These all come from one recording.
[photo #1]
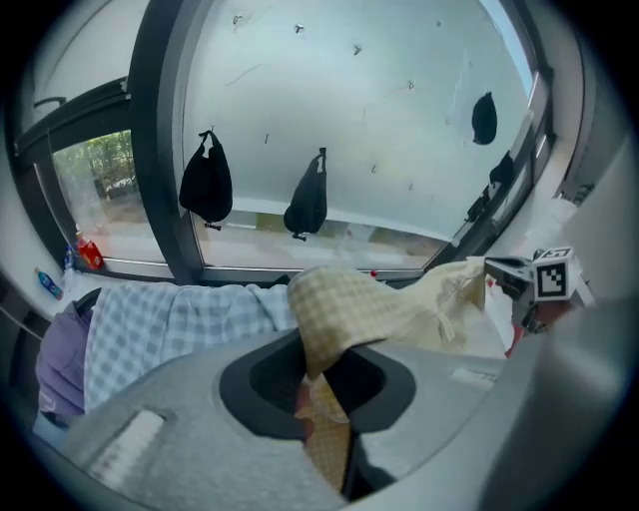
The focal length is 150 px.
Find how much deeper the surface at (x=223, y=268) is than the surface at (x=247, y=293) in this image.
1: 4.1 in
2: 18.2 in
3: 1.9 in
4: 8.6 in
2

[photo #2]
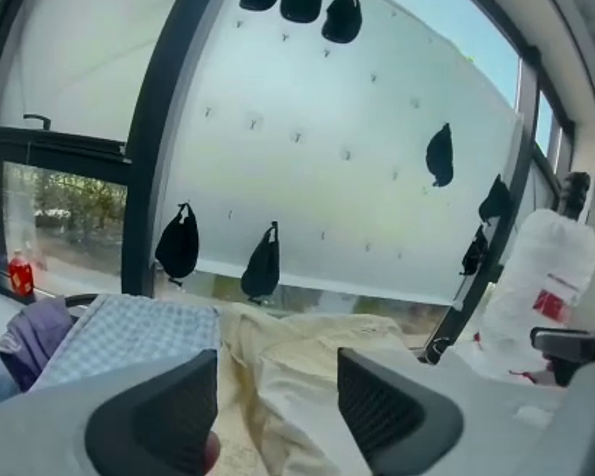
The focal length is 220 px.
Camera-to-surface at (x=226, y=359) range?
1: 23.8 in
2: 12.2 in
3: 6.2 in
2

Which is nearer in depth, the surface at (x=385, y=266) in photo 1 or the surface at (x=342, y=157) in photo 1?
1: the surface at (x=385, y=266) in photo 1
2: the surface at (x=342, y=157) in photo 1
2

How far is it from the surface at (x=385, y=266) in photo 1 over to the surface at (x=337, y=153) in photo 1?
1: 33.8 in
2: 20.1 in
1

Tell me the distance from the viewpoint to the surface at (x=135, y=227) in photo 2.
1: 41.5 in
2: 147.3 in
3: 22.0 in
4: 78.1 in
3

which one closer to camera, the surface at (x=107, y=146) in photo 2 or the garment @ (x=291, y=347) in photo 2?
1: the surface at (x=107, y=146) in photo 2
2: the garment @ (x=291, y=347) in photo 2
2

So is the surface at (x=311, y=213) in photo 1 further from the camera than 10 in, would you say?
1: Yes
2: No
1

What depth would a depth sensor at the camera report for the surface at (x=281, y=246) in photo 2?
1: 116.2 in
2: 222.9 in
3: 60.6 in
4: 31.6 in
4

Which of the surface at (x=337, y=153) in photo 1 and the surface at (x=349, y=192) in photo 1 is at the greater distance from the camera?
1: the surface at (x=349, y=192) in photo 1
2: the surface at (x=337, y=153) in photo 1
1

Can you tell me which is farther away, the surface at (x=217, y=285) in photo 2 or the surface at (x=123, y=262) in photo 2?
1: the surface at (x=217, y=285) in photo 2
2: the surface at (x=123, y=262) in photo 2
1

